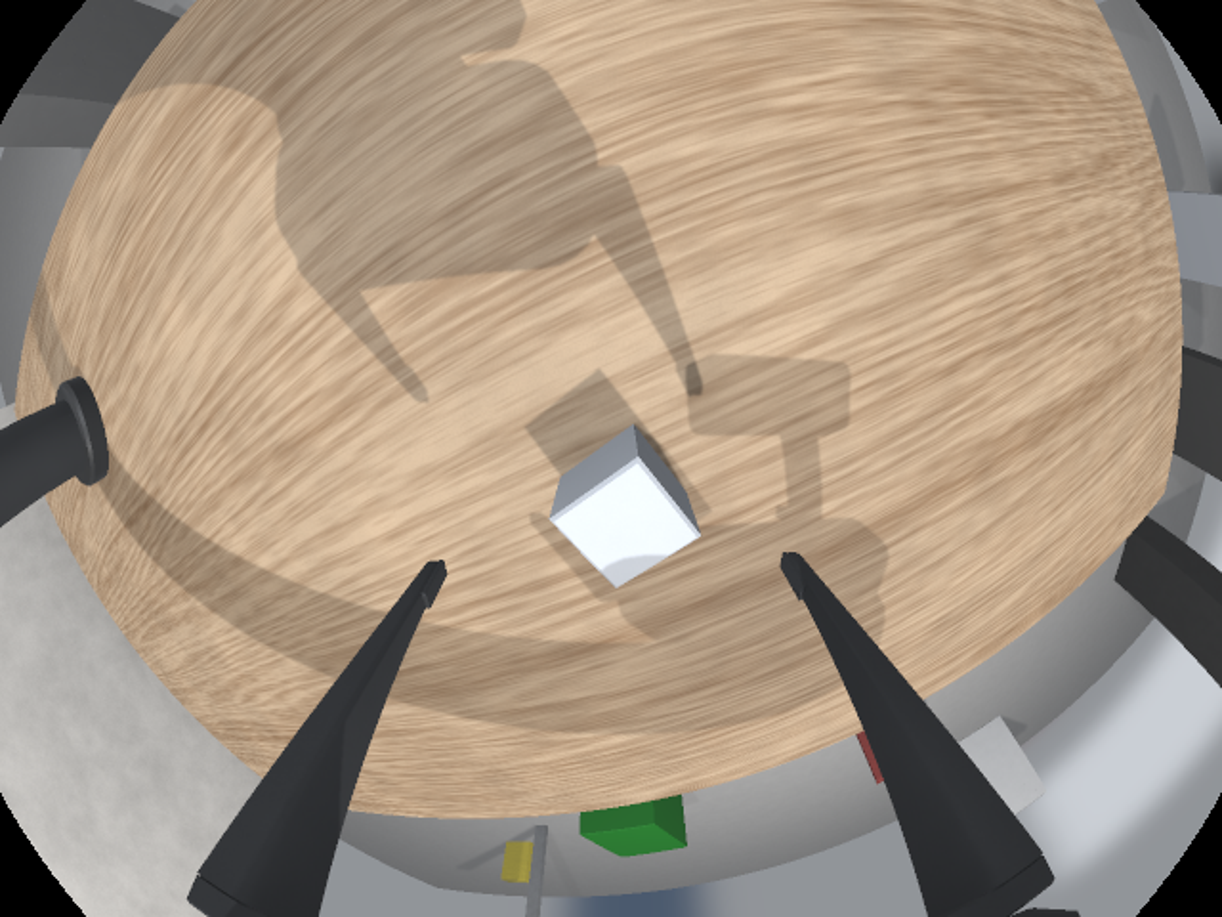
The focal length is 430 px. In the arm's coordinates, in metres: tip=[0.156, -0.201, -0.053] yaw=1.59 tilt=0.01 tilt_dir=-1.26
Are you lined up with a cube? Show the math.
Cube: at (623, 509)
Where the gripper would land: (613, 524)
Offset right in the image ≈ 0.003 m
Offset up in the image ≈ 0.006 m
Image right, in the arm's axes = (cos(yaw), sin(yaw)) = (cos(1.59), sin(1.59)) = (-0.019, 1.000)
Image up, in the arm's axes = (-sin(yaw), cos(yaw)) = (-1.000, -0.019)
Move = offset right × image right + offset up × image up = 0.003 × (-0.019, 1.000) + 0.006 × (-1.000, -0.019) = (-0.006, 0.003) m
Target = tip + move = (0.156, -0.201) + (-0.006, 0.003) = (0.150, -0.198) m
Distance to move = √((-0.006)² + 0.003²) = 0.007 m
Lined up (within 0.02 m)? 0.007 < 0.02, so yes
